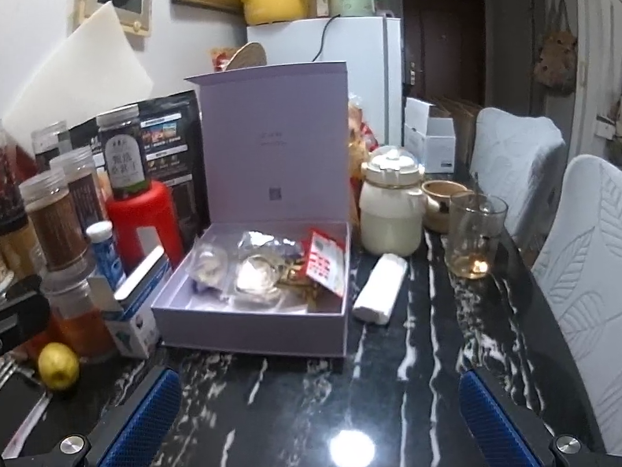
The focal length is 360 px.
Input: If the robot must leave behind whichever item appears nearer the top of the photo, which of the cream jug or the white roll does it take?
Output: The white roll.
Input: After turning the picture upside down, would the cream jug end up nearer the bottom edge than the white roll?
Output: Yes.
